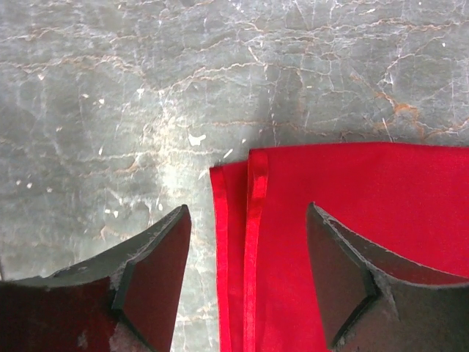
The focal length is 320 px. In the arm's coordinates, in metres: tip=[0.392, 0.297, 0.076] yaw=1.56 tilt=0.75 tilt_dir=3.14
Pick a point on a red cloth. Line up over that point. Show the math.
Red cloth: at (456, 205)
Where the gripper would land: (249, 192)
Offset right in the image: about 0.140 m
Offset up in the image: about -0.010 m
Image right, in the arm's axes = (cos(yaw), sin(yaw)) = (cos(1.56), sin(1.56)) = (0.011, 1.000)
Image up, in the arm's axes = (-sin(yaw), cos(yaw)) = (-1.000, 0.011)
Move = offset right * image right + offset up * image up = 0.140 * (0.011, 1.000) + (-0.010) * (-1.000, 0.011) = (0.012, 0.140) m
Target = tip + move = (0.392, 0.297) + (0.012, 0.140) = (0.404, 0.437) m
Distance to move = sqrt(0.012^2 + 0.140^2) = 0.141 m
Lined up before the move (within 0.02 m)? 0.141 >= 0.02, so no
